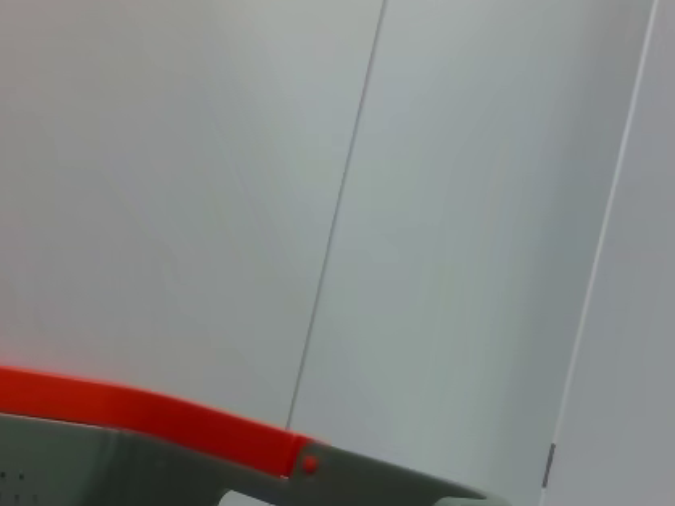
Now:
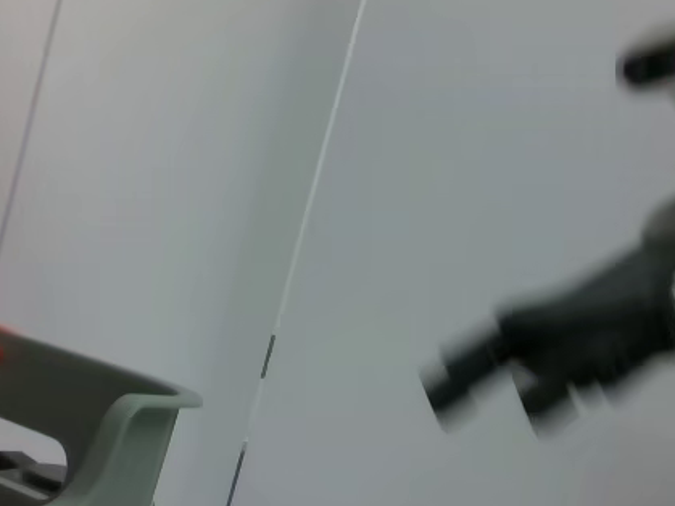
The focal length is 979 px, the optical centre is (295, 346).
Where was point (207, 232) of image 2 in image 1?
[484, 345]
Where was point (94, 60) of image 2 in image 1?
[379, 196]
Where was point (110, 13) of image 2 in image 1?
[392, 153]
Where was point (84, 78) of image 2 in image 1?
[371, 212]
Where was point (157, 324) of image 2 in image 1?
[439, 435]
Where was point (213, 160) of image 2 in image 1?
[488, 276]
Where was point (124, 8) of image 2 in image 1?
[405, 147]
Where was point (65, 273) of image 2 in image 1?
[356, 389]
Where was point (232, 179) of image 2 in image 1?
[507, 292]
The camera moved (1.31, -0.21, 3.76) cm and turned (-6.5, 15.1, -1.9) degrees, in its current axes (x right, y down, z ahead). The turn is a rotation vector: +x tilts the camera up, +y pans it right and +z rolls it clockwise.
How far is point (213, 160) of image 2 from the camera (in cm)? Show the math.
Same point in image 1: (488, 276)
Lens distortion: small
Corrected for the turn = (488, 276) rotated by (6.5, -15.1, 1.9) degrees = (232, 167)
Parallax in x = 232 - 213 = 19 px
Pixels from centre = 232 - 295 = -63 px
Depth = (focal length × move right - pixels from centre × move ahead) / parallax = (979 × 1.31 - (-63) × 3.76) / 19 = (1282.49 - (-236.88)) / 19 = 1519.37 / 19 = 80.0 cm
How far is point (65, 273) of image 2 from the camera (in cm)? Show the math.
Same point in image 1: (356, 389)
Lens distortion: small
Corrected for the turn = (356, 389) rotated by (6.5, -15.1, 1.9) degrees = (95, 275)
Parallax in x = 95 - 65 = 30 px
Pixels from centre = 95 - 295 = -200 px
Depth = (focal length × move right - pixels from centre × move ahead) / parallax = (979 × 1.31 - (-200) × 3.76) / 30 = (1282.49 - (-752)) / 30 = 2034.49 / 30 = 67.8 cm
